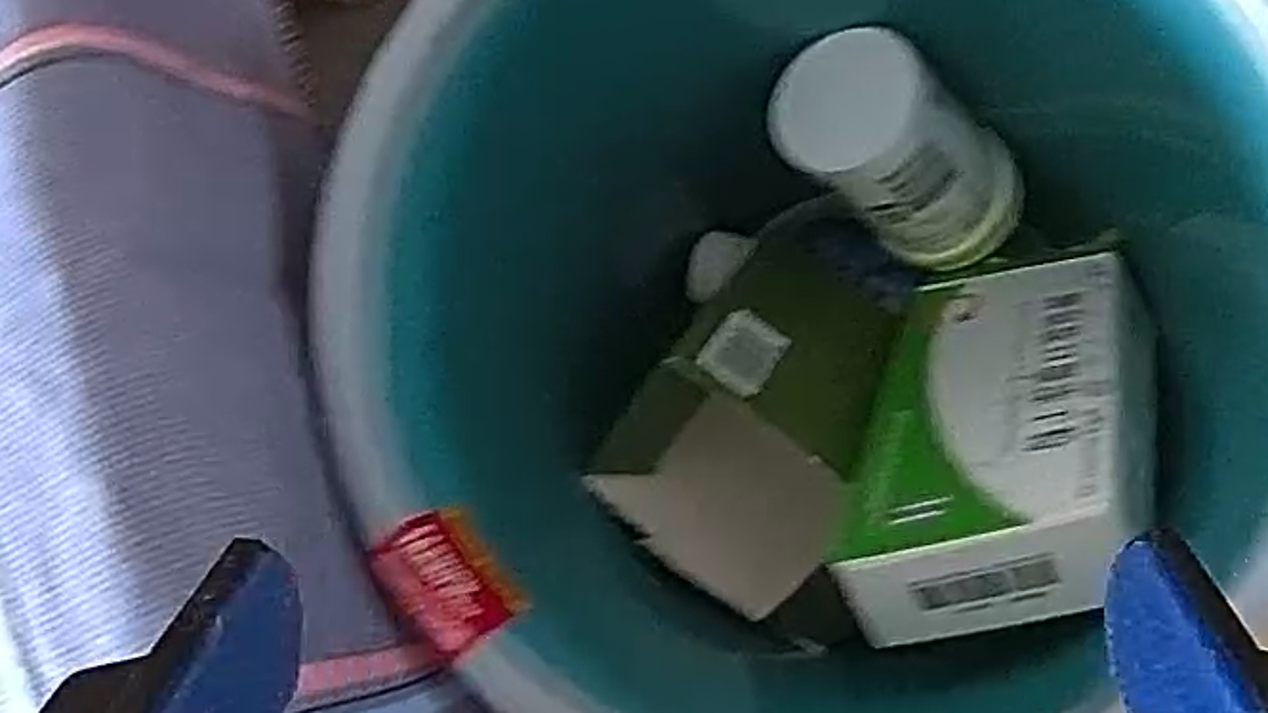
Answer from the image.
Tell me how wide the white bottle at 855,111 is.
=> 45 millimetres
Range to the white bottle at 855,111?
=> 352 millimetres
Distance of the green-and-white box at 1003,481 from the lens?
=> 280 millimetres
